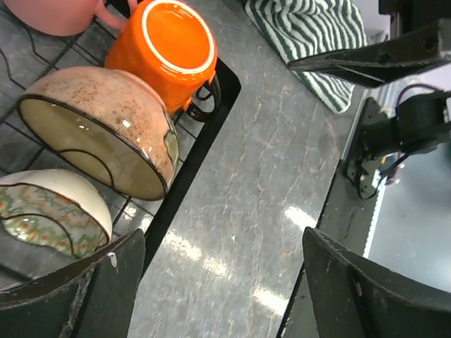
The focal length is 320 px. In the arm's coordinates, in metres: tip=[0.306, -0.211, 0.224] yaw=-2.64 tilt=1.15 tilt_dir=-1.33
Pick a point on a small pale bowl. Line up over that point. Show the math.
Small pale bowl: at (47, 207)
Spot straight below the gripper: (122, 250)
Gap right in the image ≈ -0.073 m
Gap up in the image ≈ 0.038 m
Image right, in the arm's axes = (cos(yaw), sin(yaw)) = (cos(-2.64), sin(-2.64)) = (-0.877, -0.481)
Image up, in the arm's axes = (-sin(yaw), cos(yaw)) = (0.481, -0.877)
Move = gap right * image right + gap up * image up = -0.073 * (-0.877, -0.481) + 0.038 * (0.481, -0.877) = (0.082, 0.002) m
Goal = tip + move = (0.306, -0.211) + (0.082, 0.002) = (0.388, -0.209) m
Distance to move = sqrt(0.082^2 + 0.002^2) = 0.082 m
Lined up to begin with (within 0.02 m)? 0.082 >= 0.02, so no
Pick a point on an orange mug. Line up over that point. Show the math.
Orange mug: at (166, 45)
Spot straight below the gripper: (122, 250)
Gap right in the image ≈ 0.002 m
Gap up in the image ≈ 0.170 m
Image right, in the arm's axes = (cos(yaw), sin(yaw)) = (cos(-2.64), sin(-2.64)) = (-0.877, -0.481)
Image up, in the arm's axes = (-sin(yaw), cos(yaw)) = (0.481, -0.877)
Move = gap right * image right + gap up * image up = 0.002 * (-0.877, -0.481) + 0.170 * (0.481, -0.877) = (0.080, -0.150) m
Goal = tip + move = (0.306, -0.211) + (0.080, -0.150) = (0.386, -0.361) m
Distance to move = sqrt(0.080^2 + (-0.150)^2) = 0.170 m
Lined up to begin with (within 0.02 m)? 0.170 >= 0.02, so no
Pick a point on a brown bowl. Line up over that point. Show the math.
Brown bowl: at (97, 115)
Spot straight below the gripper: (122, 250)
Gap right in the image ≈ -0.051 m
Gap up in the image ≈ 0.078 m
Image right, in the arm's axes = (cos(yaw), sin(yaw)) = (cos(-2.64), sin(-2.64)) = (-0.877, -0.481)
Image up, in the arm's axes = (-sin(yaw), cos(yaw)) = (0.481, -0.877)
Move = gap right * image right + gap up * image up = -0.051 * (-0.877, -0.481) + 0.078 * (0.481, -0.877) = (0.082, -0.044) m
Goal = tip + move = (0.306, -0.211) + (0.082, -0.044) = (0.388, -0.255) m
Distance to move = sqrt(0.082^2 + (-0.044)^2) = 0.093 m
Lined up to begin with (within 0.02 m)? 0.093 >= 0.02, so no
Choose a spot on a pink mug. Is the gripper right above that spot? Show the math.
Pink mug: at (60, 18)
Spot straight below the gripper: (122, 250)
Gap right in the image ≈ -0.080 m
Gap up in the image ≈ 0.201 m
Image right, in the arm's axes = (cos(yaw), sin(yaw)) = (cos(-2.64), sin(-2.64)) = (-0.877, -0.481)
Image up, in the arm's axes = (-sin(yaw), cos(yaw)) = (0.481, -0.877)
Move = gap right * image right + gap up * image up = -0.080 * (-0.877, -0.481) + 0.201 * (0.481, -0.877) = (0.167, -0.138) m
Goal = tip + move = (0.306, -0.211) + (0.167, -0.138) = (0.473, -0.349) m
Distance to move = sqrt(0.167^2 + (-0.138)^2) = 0.217 m
Lined up (within 0.02 m)? 0.217 >= 0.02, so no
